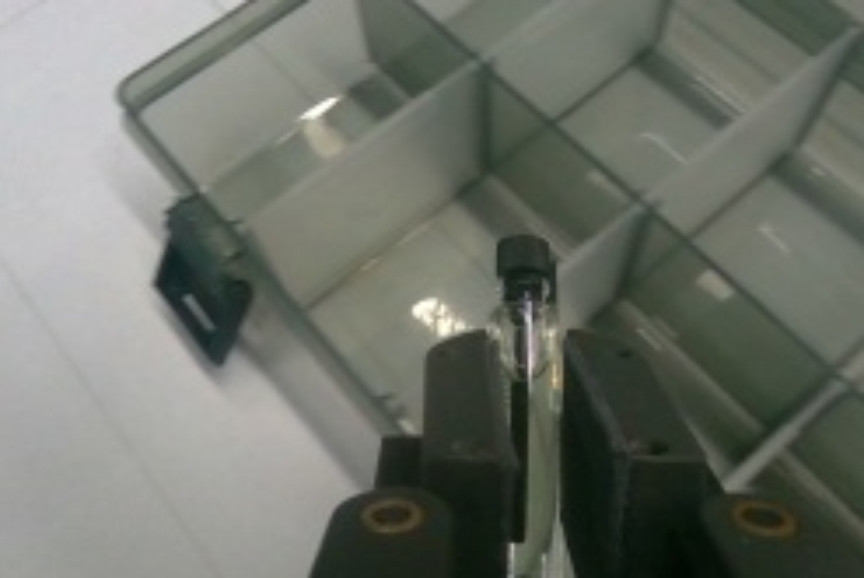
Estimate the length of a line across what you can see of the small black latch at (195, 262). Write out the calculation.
Physical size ≈ 2.9 cm
Opposite edges: (166, 218), (240, 329)
Apparent size = sqrt((240 - 166)^2 + (329 - 218)^2) = 133 px
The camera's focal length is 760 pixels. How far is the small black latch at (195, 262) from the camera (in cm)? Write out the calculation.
Distance = focal length * physical size / apparent size = 760 * 2.9 / 133 = 16.6 cm
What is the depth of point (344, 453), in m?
0.17
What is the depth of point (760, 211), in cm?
18.8
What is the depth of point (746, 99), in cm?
20.1
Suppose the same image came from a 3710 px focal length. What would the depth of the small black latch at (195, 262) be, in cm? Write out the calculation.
Distance = focal length * physical size / apparent size = 3710 * 2.9 / 133 = 80.9 cm
